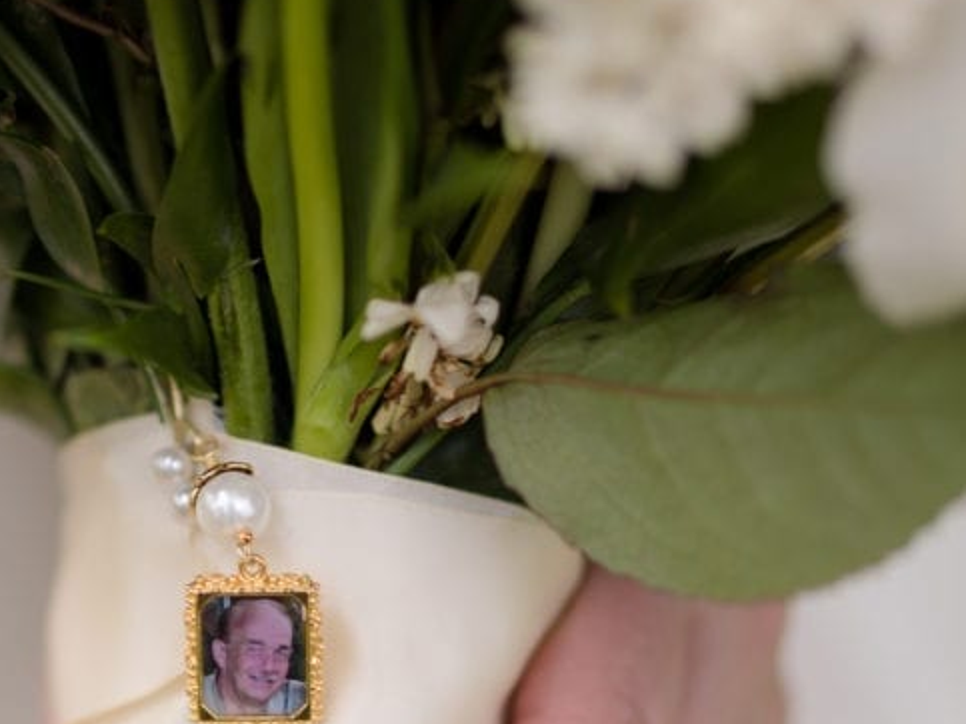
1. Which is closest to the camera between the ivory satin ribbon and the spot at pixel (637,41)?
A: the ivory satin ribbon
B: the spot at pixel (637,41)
B
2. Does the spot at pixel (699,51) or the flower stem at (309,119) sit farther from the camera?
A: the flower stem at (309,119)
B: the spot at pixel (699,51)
A
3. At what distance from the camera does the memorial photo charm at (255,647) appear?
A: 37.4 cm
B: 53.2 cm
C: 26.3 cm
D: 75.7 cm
A
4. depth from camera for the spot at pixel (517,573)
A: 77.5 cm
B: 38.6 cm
B
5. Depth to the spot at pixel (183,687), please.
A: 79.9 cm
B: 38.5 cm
B
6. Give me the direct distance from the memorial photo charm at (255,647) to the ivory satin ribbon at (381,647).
1.8 cm
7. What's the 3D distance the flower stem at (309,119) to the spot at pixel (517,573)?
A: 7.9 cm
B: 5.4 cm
A
